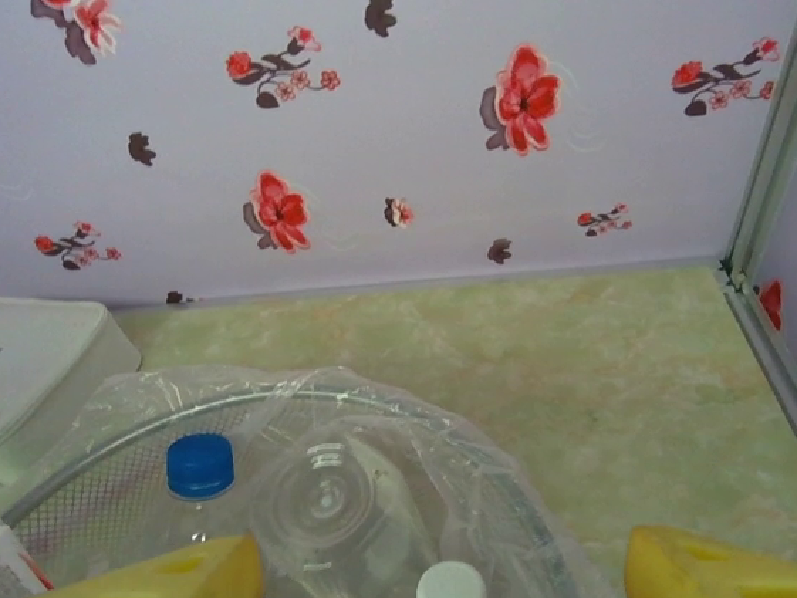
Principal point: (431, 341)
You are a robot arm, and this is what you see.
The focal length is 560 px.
From the spot where the gripper fingertips meet, where is the blue-capped bottle? I want three numbers in centimetres, along the camera axes x right, y up, z backward.
(-11.2, -4.5, -17.6)

